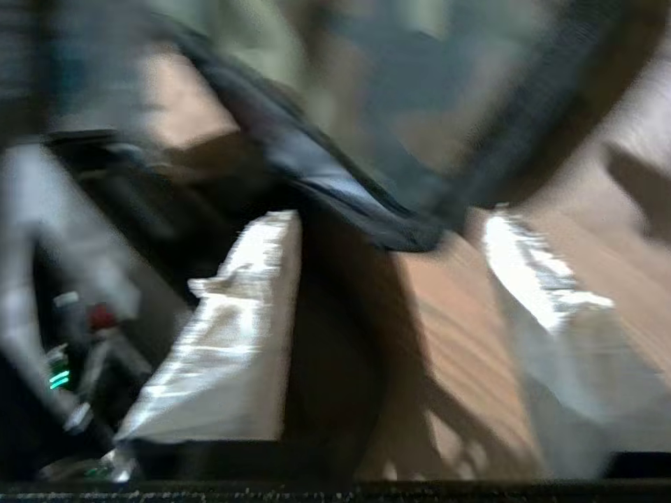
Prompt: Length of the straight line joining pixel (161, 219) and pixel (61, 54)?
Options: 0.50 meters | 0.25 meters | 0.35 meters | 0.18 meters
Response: 0.50 meters

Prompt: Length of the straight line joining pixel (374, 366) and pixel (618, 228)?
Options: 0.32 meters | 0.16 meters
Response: 0.32 meters

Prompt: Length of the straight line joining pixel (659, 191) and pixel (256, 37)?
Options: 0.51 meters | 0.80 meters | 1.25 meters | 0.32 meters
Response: 0.32 meters

